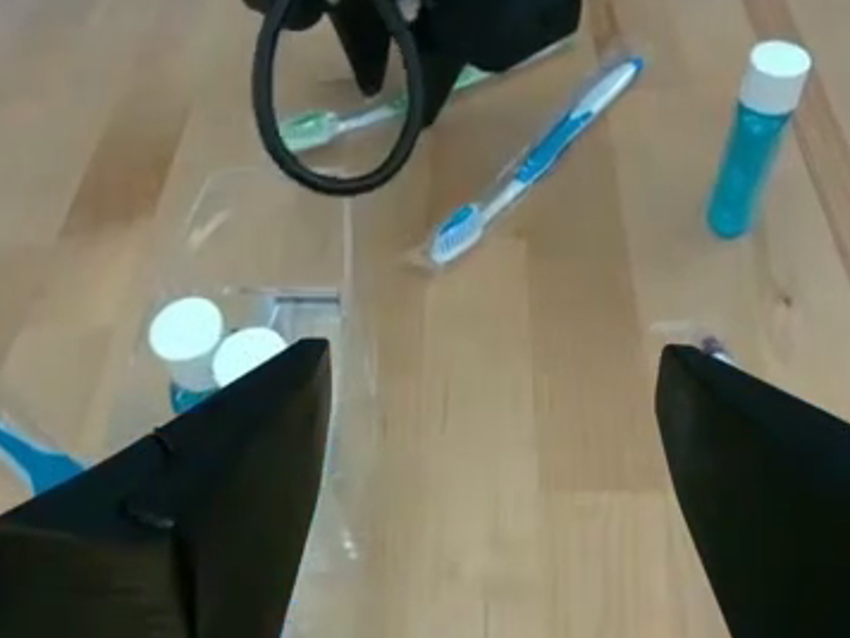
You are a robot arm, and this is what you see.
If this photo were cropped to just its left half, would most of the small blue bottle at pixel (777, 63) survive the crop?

No

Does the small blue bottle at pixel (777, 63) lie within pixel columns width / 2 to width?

Yes

